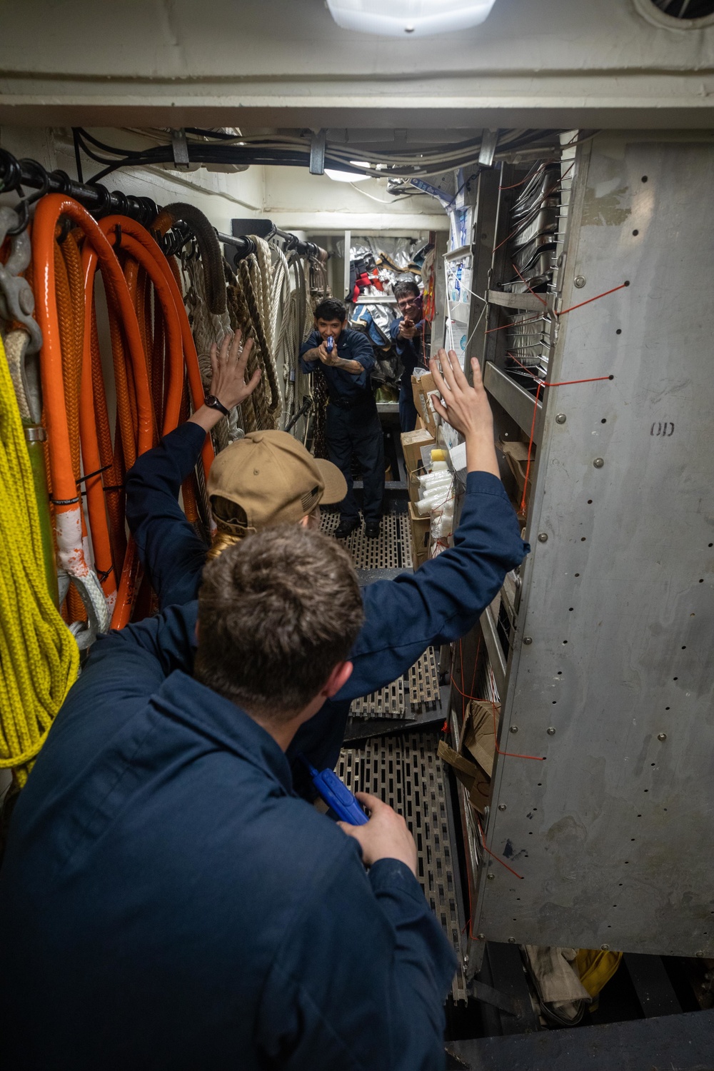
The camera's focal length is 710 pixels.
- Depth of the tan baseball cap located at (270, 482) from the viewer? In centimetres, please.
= 141
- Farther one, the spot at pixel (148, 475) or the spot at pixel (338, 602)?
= spot at pixel (148, 475)
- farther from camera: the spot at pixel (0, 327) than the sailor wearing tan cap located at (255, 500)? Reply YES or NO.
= NO.
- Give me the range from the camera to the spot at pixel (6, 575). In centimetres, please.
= 110
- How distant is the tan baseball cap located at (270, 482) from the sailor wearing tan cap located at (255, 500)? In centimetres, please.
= 5
